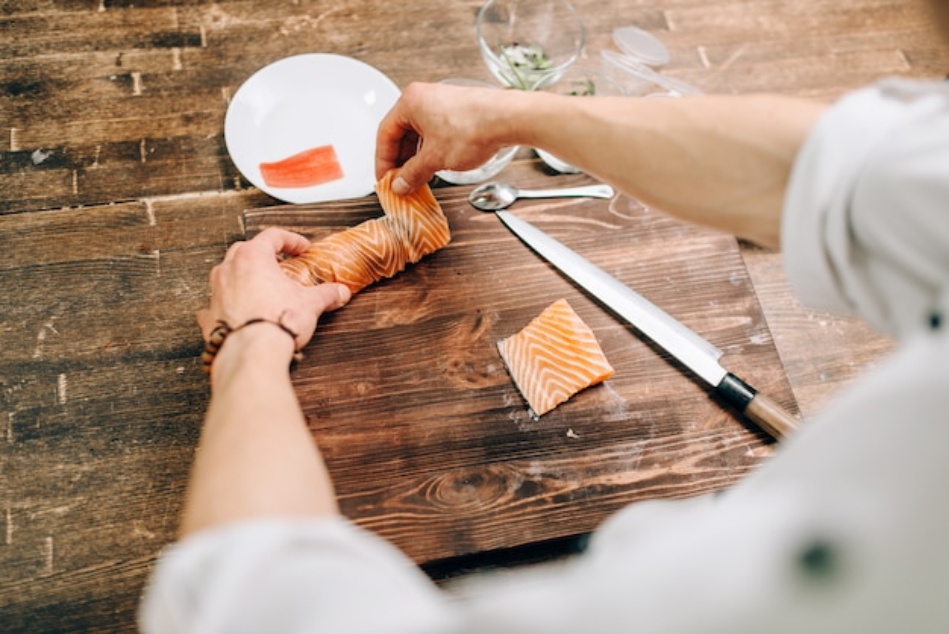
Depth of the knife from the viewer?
Roughly 41.4 inches
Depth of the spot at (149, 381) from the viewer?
Roughly 43.3 inches
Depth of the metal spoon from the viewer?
Roughly 44.3 inches
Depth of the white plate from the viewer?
Roughly 48.5 inches
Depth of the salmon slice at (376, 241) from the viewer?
Roughly 41.4 inches
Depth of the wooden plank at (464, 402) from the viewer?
Roughly 40.2 inches
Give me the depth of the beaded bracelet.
Roughly 38.1 inches
